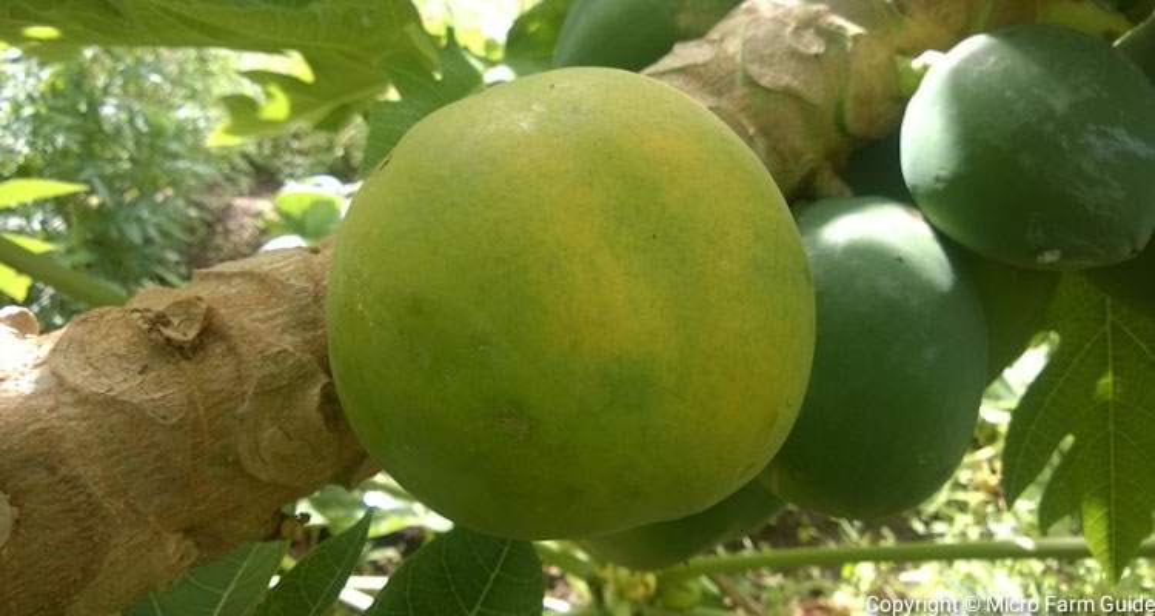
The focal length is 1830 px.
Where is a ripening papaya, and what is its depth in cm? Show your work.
Position in the image: (572, 308)
Edges: (331, 331), (812, 290)
Apparent size = √((812 - 331)² + (331 - 290)²) = 483 px
Actual size ≈ 13.8 cm
Distance = focal length · actual size / apparent size = 1830 · 13.8 / 483 = 52.3 cm
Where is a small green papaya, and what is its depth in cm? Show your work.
Position in the image: (883, 364)
Edges: (870, 518), (895, 204)
Apparent size = √((895 - 870)² + (518 - 204)²) = 315 px
Actual size ≈ 10.4 cm
Distance = focal length · actual size / apparent size = 1830 · 10.4 / 315 = 60.4 cm
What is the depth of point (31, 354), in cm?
54.5
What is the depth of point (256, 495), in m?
0.557
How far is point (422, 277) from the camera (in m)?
0.517
